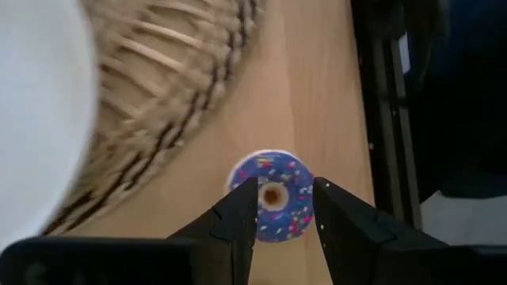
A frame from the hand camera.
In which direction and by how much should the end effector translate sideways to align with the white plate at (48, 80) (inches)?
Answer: Around 4.4 in to the left.
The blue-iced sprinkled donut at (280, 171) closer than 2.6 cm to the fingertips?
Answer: Yes.
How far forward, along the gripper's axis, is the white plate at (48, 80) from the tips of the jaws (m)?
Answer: Looks like 0.031 m.
